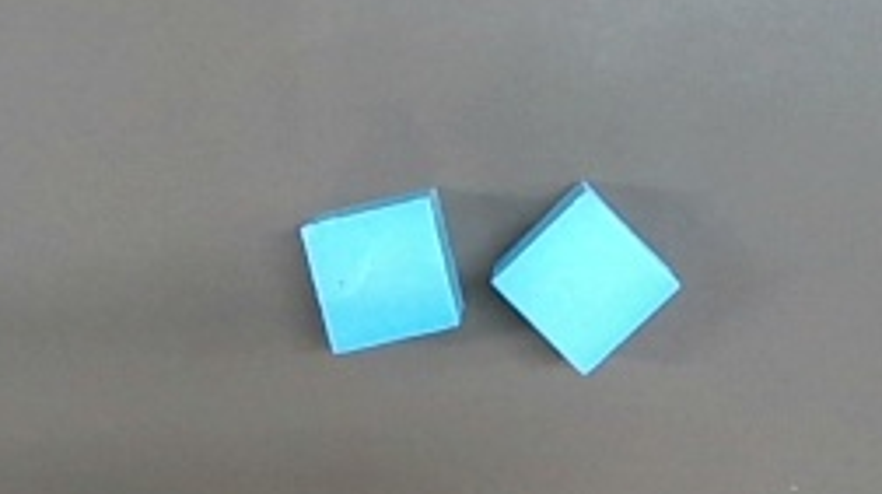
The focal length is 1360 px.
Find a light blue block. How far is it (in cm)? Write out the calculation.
Position in the image: (582, 282)
Opposite edges: (533, 229), (635, 331)
Span in pixels = sqrt((635 - 533)^2 + (331 - 229)^2) = 144 px
Real span: about 6.5 cm
Distance = focal length * real span / span in pixels = 1360 * 6.5 / 144 = 61.4 cm
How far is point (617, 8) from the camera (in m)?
0.64
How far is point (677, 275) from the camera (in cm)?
65.8
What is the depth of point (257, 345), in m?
0.68
